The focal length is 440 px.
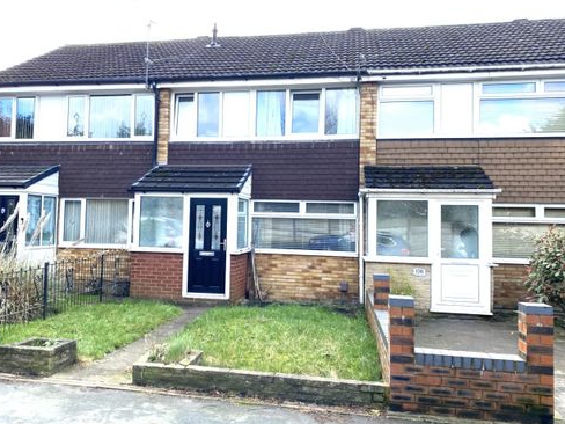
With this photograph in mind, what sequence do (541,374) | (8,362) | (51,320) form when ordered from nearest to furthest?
(541,374) < (8,362) < (51,320)

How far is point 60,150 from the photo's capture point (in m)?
11.1

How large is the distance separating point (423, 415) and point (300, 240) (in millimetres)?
6192

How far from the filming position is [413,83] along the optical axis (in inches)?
394

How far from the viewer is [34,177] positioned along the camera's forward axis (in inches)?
397

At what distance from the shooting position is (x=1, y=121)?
1142 cm

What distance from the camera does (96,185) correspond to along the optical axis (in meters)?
10.9

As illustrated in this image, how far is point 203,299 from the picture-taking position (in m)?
9.29

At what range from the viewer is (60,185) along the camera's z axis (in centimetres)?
1099

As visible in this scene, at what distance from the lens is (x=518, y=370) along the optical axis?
416 cm

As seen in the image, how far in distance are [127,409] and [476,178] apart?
7.68 m

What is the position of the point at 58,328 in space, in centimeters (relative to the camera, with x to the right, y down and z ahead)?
(-336, 175, 644)

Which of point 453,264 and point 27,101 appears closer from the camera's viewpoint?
point 453,264

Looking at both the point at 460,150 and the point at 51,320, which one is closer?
the point at 51,320

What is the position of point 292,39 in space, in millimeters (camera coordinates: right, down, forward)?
(294, -5254, 13446)

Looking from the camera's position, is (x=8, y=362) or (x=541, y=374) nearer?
(x=541, y=374)

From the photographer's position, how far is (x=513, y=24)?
12.4 metres

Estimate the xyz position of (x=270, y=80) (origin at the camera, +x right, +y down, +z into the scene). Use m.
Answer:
(-0.29, -3.09, 10.31)

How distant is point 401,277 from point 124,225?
6.68 m

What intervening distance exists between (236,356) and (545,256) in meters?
6.01

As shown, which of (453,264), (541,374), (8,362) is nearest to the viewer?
(541,374)

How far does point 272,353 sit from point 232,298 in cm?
382

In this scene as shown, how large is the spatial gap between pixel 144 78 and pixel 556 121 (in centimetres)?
925
